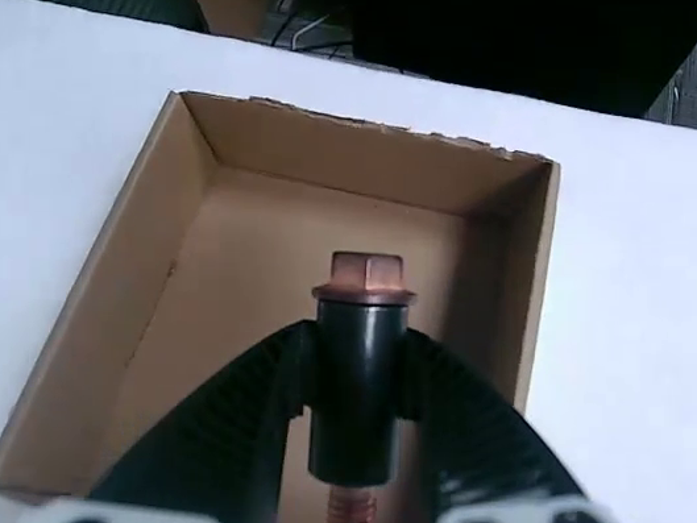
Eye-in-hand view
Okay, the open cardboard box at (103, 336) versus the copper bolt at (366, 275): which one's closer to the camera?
the copper bolt
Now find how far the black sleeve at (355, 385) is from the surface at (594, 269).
161 mm
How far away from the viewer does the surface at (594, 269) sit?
248 mm
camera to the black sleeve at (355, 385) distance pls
125 mm
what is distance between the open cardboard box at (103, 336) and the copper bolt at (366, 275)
140 mm
